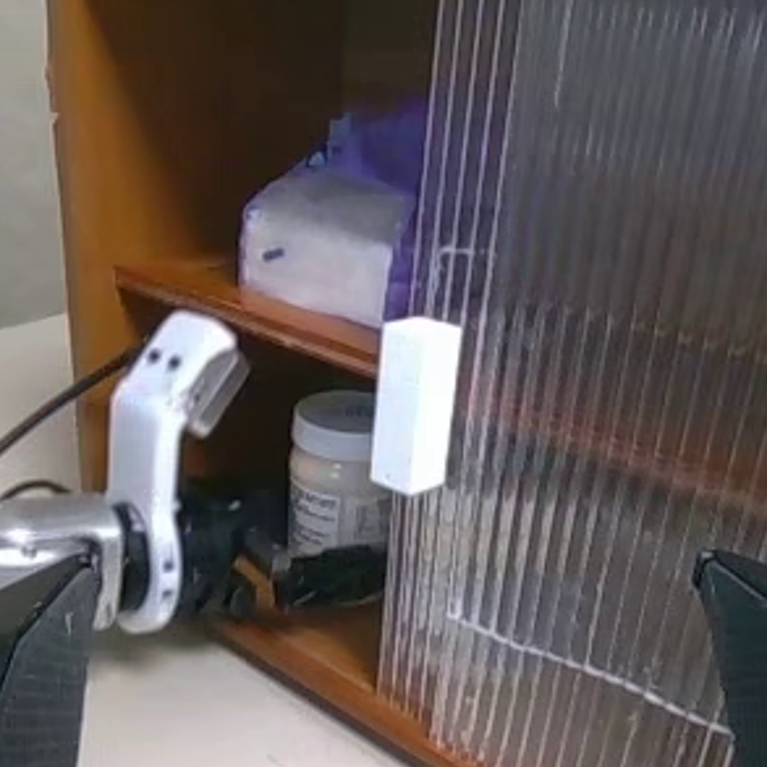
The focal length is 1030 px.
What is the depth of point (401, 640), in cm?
39.1
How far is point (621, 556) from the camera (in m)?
0.317
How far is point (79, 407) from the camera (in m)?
0.474
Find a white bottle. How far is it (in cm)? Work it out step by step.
Position in the image: (338, 511)
Endpoints: (338, 391), (338, 545)
Span in the image = 545 - 391 = 154 px
Real span ≈ 6.5 cm
Depth = focal length · real span / span in the image = 1030 · 6.5 / 154 = 43.5 cm
